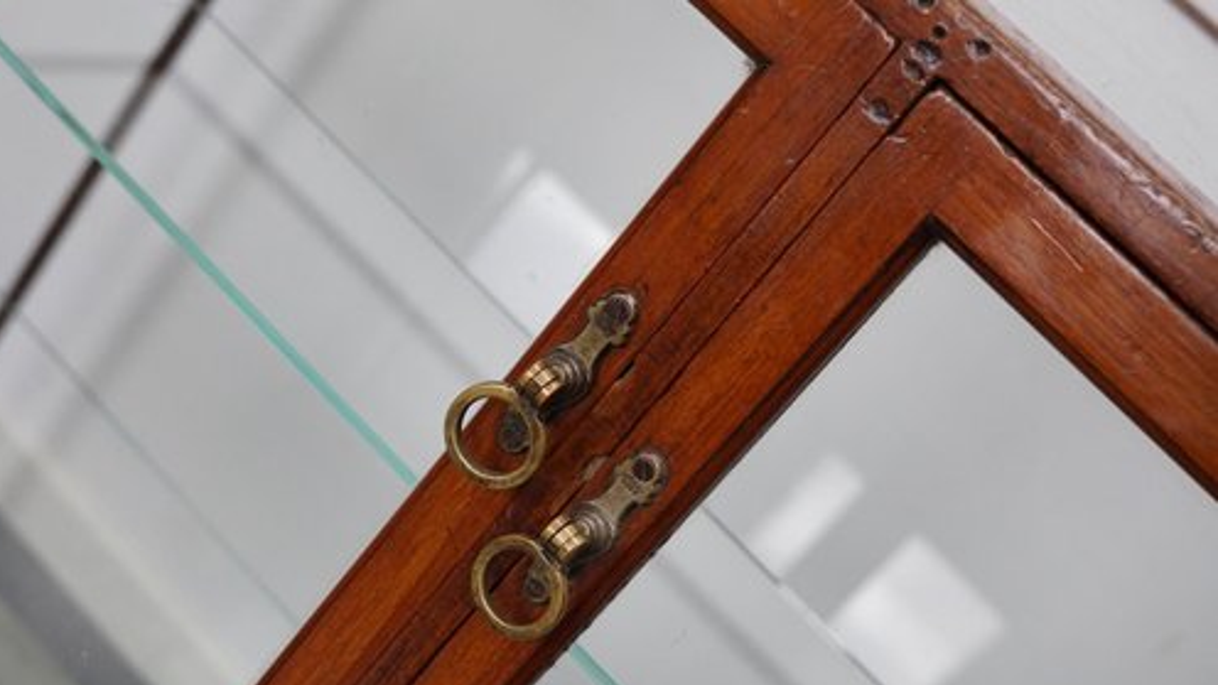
> longest dimension the brass hardware at pixel (541, 391)
A. 7.0 centimetres
B. 12.3 centimetres
A.
> Range to the brass hardware at pixel (541, 391)?
A. 38.9 centimetres
B. 87.6 centimetres
C. 58.4 centimetres
B.
